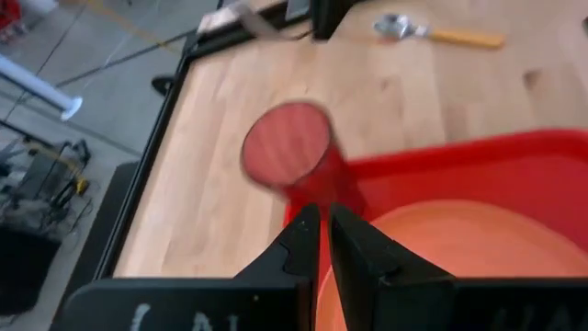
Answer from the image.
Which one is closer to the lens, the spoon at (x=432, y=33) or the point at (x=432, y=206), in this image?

The point at (x=432, y=206)

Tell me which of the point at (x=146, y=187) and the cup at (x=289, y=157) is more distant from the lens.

The point at (x=146, y=187)

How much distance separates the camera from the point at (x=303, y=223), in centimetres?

About 8.7 cm

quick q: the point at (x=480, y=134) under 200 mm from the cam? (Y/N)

N

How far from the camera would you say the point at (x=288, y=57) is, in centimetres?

About 58.2 cm

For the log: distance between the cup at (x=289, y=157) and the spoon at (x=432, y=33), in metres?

About 0.322 m

